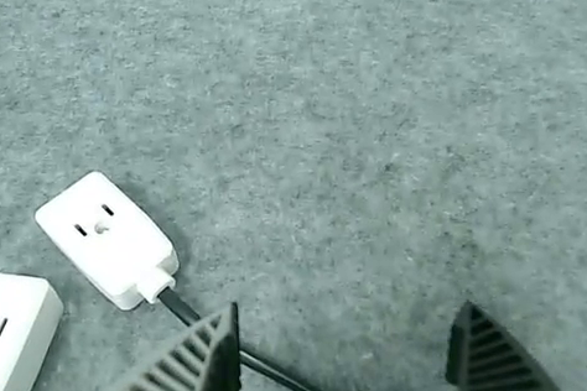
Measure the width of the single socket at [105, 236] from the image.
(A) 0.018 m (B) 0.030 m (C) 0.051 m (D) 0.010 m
B
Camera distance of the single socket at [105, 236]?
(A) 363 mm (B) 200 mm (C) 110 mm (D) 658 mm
B
